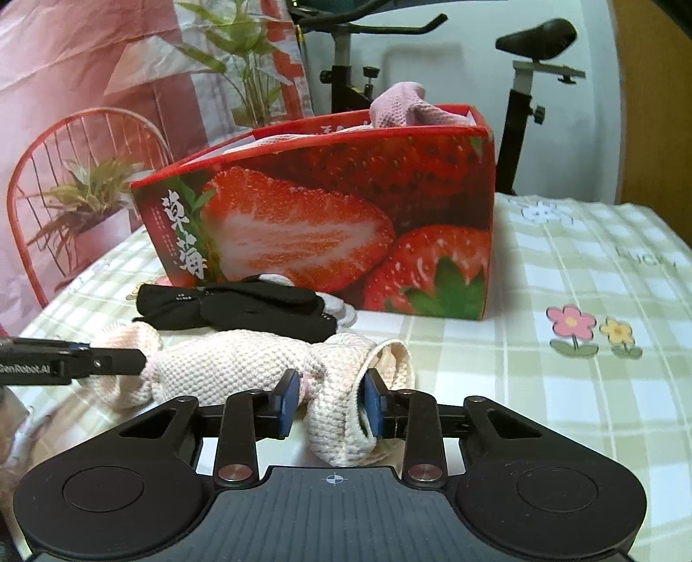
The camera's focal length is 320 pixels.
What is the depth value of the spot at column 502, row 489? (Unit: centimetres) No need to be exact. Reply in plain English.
The camera is separated from the spot at column 502, row 489 by 5 cm.
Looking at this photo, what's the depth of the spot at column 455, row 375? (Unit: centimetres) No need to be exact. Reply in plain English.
The camera is separated from the spot at column 455, row 375 by 18 cm.
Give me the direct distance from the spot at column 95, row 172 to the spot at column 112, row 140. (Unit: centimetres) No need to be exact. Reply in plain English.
The direct distance between the spot at column 95, row 172 and the spot at column 112, row 140 works out to 8 cm.
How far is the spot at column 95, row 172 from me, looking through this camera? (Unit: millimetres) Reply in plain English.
The camera sees the spot at column 95, row 172 at a depth of 506 mm.
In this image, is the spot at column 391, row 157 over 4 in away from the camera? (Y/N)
Y
